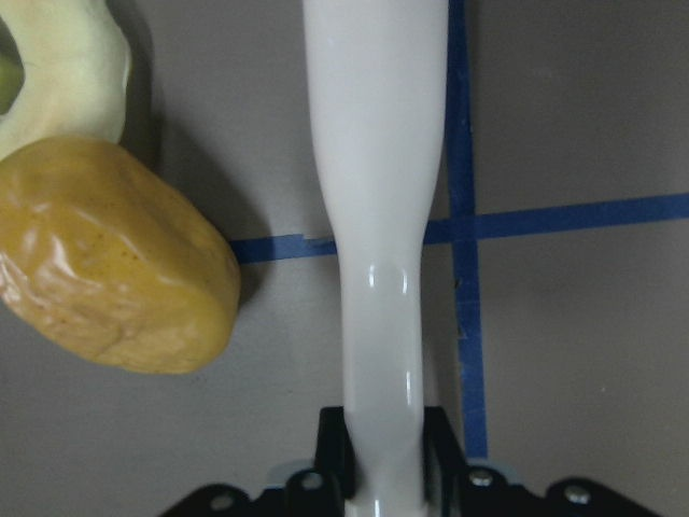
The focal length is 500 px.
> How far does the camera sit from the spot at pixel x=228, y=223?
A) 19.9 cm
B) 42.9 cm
A
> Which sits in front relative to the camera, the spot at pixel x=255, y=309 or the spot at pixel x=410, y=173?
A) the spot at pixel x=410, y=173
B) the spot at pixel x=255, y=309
A
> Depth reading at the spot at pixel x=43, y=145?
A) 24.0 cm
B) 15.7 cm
B
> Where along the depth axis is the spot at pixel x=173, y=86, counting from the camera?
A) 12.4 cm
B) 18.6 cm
B
